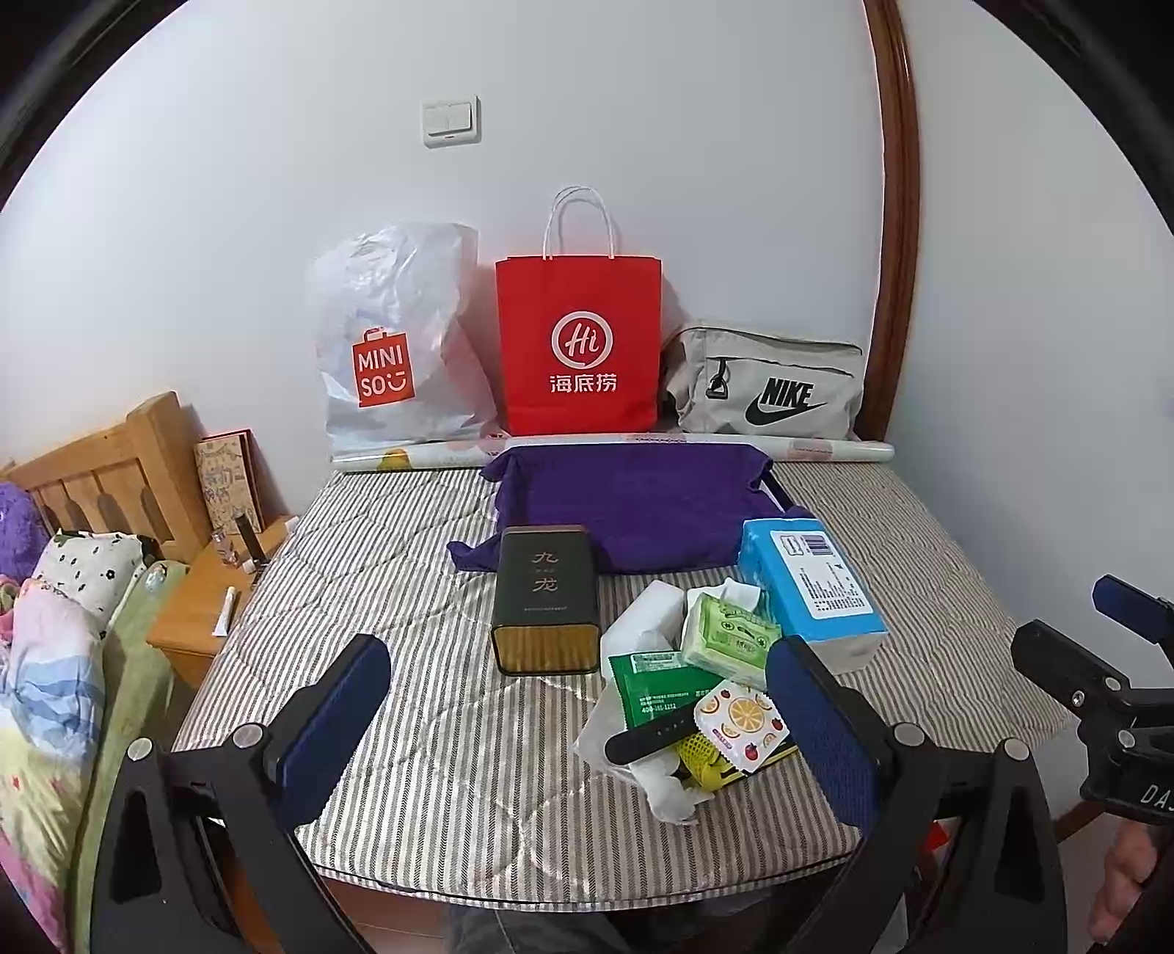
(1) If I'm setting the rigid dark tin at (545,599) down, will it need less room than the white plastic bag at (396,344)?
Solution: yes
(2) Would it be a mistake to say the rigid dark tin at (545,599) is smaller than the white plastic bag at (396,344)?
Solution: no
